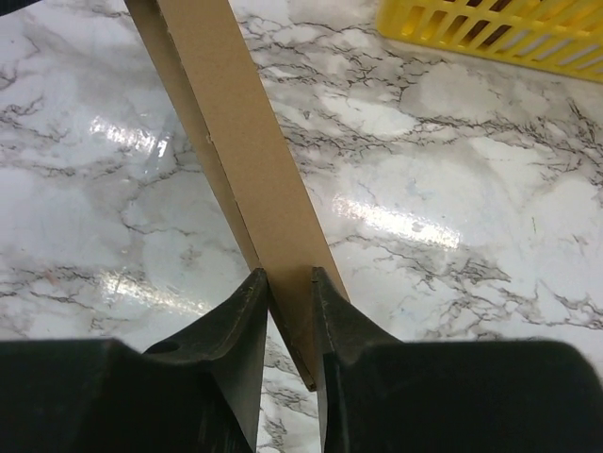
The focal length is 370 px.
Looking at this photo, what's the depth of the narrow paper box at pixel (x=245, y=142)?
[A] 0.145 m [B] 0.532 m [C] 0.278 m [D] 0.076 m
A
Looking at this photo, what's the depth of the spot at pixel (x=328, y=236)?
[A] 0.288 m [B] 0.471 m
A
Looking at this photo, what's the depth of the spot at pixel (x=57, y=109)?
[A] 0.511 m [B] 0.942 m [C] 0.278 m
C
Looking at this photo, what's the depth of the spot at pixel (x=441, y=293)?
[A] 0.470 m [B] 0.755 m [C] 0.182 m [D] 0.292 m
D
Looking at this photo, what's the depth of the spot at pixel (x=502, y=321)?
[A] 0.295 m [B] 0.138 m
A
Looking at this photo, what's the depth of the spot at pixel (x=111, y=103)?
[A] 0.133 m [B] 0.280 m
B
